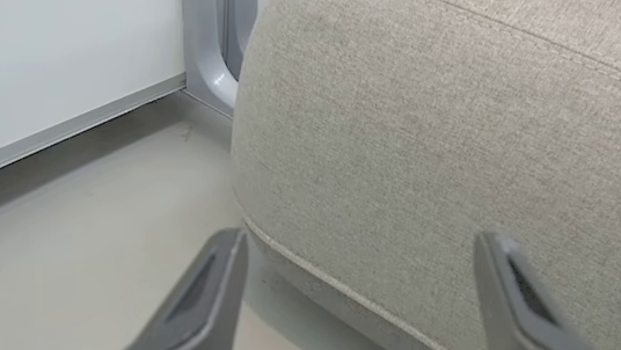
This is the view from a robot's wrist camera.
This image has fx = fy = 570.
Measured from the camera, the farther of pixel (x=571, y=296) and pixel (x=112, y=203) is pixel (x=112, y=203).
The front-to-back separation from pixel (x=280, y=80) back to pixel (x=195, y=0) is 27 cm.
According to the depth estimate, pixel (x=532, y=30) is 29 cm from the camera.
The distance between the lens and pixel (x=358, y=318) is 43 cm.
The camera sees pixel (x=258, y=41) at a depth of 40 cm.
